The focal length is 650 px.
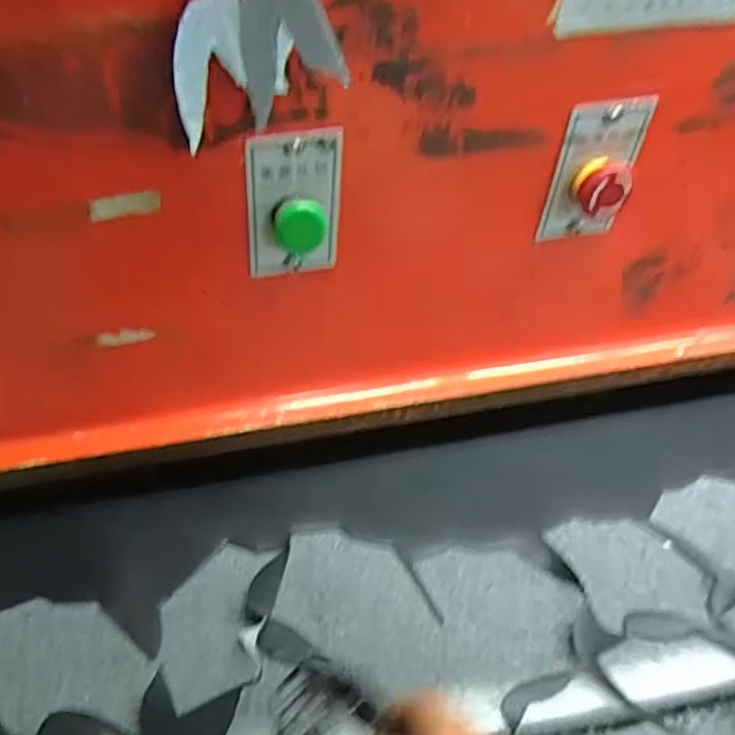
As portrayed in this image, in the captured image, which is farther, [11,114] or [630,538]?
[630,538]

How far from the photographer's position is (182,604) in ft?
1.52

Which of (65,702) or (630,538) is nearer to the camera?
(65,702)

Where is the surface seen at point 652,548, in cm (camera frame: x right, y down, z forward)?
(22.9, 15.2, 55.3)

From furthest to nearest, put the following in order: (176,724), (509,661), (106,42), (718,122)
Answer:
(718,122) → (509,661) → (176,724) → (106,42)

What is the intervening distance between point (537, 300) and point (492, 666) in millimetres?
289

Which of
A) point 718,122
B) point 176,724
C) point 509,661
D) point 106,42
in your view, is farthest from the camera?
point 718,122

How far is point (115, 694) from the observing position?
40.4cm

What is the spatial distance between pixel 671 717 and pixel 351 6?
20.06 inches

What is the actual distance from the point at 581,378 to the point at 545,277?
0.354 ft

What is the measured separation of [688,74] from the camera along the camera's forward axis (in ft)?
1.60

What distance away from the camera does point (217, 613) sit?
458mm

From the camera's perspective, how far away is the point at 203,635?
44.3 cm

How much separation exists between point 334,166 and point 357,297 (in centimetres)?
10.3

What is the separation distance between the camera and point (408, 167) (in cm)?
45.2

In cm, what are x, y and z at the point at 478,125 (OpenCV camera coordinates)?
(6.5, -14.6, 45.1)

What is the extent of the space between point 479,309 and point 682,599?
0.893ft

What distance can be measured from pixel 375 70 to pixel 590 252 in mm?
233

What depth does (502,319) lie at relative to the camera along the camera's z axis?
1.852 feet

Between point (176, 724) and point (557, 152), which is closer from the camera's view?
point (176, 724)

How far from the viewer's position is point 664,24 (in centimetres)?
45.3

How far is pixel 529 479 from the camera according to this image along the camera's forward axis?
668 millimetres

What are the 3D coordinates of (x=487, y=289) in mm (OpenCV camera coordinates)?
(88, -55, 538)
